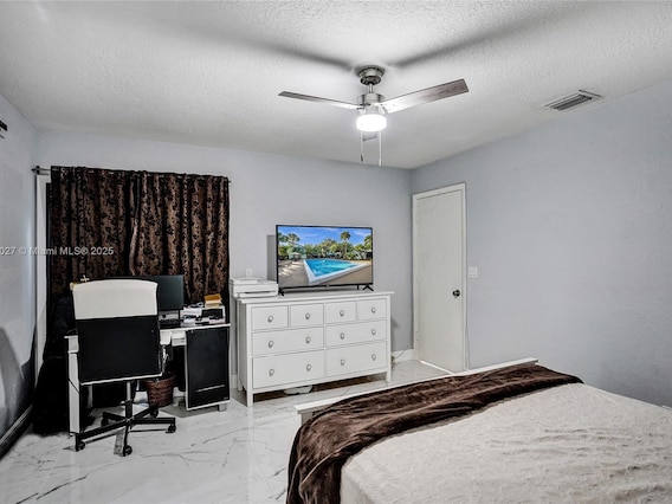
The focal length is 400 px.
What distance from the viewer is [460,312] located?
4.25m

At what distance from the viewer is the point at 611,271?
285 centimetres

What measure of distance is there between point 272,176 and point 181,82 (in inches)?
71.0

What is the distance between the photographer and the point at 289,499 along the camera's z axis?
1562 millimetres

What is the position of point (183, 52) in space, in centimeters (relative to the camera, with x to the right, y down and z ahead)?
(-80, -106, 213)

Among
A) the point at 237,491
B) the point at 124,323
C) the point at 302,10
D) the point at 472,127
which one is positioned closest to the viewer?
the point at 302,10

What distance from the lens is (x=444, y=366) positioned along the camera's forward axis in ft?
14.8

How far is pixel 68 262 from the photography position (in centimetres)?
341

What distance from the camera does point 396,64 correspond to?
2.27 metres

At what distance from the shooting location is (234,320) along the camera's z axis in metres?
3.99

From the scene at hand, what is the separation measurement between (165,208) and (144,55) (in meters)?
1.80

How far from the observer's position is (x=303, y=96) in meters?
2.08

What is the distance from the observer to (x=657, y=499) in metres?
1.18

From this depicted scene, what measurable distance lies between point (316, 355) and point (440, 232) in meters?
1.98

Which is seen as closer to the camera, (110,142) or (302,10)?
(302,10)

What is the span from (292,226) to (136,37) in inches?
91.3

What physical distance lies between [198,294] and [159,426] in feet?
3.94

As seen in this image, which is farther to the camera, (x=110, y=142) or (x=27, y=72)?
(x=110, y=142)

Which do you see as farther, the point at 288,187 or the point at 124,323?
the point at 288,187

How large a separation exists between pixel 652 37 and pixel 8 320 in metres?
4.21

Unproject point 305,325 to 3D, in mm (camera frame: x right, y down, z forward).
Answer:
(-278, 687, 3713)

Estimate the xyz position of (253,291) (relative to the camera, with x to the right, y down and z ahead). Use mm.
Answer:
(-775, 375, 3785)

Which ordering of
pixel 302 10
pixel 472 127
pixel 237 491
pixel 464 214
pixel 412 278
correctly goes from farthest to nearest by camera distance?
pixel 412 278 > pixel 464 214 > pixel 472 127 > pixel 237 491 > pixel 302 10
